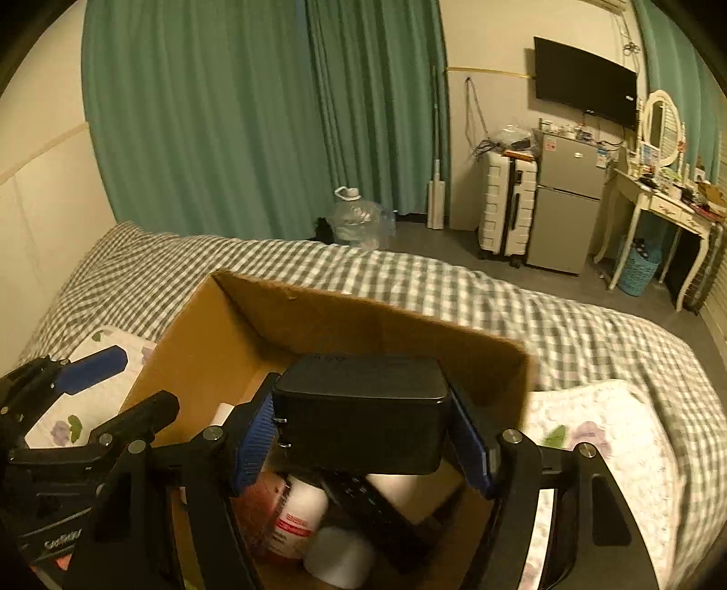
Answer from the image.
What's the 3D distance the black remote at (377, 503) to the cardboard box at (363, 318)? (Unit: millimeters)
Straight line: 126 mm.
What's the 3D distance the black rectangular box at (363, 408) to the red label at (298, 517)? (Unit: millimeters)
Straight line: 131 mm.
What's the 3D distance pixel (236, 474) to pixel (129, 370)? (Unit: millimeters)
Straight line: 346 mm.
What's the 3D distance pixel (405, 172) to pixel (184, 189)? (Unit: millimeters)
Straight line: 1457 mm.
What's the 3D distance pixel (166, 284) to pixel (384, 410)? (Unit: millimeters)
Straight line: 449 mm.
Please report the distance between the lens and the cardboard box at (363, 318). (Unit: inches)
It's 6.3 in away.
